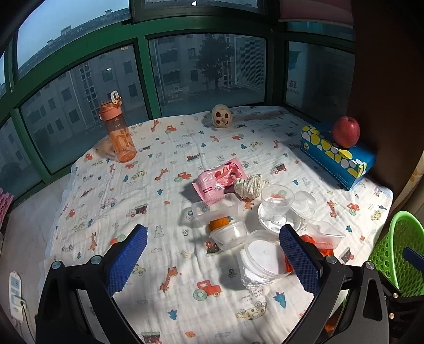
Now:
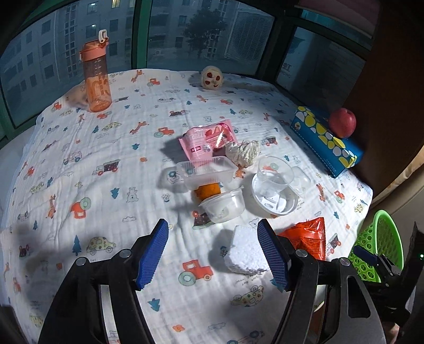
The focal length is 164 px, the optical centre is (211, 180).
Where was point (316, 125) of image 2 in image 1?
[321, 142]
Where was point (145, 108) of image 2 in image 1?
[166, 155]
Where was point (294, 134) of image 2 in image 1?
[305, 155]
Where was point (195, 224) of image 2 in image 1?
[208, 252]
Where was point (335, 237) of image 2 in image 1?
[347, 251]
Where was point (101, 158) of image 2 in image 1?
[132, 203]
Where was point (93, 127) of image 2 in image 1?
[123, 176]
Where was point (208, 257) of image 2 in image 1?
[218, 277]
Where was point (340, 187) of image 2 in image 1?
[354, 198]
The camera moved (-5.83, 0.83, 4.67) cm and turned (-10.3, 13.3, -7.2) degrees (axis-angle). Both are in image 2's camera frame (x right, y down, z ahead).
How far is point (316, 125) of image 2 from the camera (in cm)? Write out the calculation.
Same point in image 1: (321, 142)
Lens distortion: too large to triangulate
Depth ≈ 35.9 cm
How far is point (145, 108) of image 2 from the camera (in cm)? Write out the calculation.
Same point in image 1: (166, 155)
Lens distortion: too large to triangulate
Depth ≈ 38.6 cm
